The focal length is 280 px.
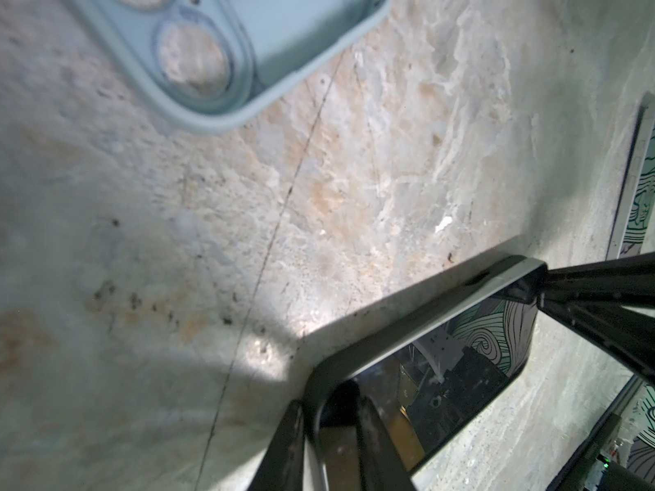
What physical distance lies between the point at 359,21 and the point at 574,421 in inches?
16.17

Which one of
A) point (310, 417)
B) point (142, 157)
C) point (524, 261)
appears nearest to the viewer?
point (142, 157)

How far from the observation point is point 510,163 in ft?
0.46

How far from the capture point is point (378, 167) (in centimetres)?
9.7

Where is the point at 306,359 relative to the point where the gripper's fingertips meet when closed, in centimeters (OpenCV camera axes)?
(-0.7, -1.6, 0.2)

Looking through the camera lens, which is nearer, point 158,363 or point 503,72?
point 158,363

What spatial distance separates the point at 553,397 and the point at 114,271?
0.33m

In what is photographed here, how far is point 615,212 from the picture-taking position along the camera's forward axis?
242mm

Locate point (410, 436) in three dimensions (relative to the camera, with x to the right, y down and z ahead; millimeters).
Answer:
(35, 76, 115)

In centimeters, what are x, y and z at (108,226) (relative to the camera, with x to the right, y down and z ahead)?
(-4.8, -0.4, 6.1)

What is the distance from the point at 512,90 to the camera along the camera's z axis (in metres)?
0.13

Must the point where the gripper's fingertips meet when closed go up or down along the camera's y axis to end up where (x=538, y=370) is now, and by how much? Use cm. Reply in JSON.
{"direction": "down", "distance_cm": 3.7}

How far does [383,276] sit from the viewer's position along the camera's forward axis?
4.21 inches

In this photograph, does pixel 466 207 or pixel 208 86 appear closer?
pixel 208 86

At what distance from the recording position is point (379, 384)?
9.9 cm

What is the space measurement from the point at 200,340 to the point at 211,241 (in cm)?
2.6

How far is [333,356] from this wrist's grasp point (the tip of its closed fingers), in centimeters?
1.7

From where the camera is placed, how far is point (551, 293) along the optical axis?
142 mm

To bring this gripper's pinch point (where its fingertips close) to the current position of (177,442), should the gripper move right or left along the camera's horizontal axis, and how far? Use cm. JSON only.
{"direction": "left", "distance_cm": 4.1}

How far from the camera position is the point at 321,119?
83 millimetres

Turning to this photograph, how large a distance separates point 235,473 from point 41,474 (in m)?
0.05

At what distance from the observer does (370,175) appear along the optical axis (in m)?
0.10

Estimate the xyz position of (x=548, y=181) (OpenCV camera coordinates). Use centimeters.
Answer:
(13.2, -3.6, 16.5)

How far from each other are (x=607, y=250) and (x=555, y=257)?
4.43 inches

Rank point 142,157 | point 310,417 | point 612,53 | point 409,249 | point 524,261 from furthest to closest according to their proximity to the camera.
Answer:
1. point 612,53
2. point 524,261
3. point 409,249
4. point 310,417
5. point 142,157

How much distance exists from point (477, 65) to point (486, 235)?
2.82 inches

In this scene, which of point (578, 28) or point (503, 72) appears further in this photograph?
point (578, 28)
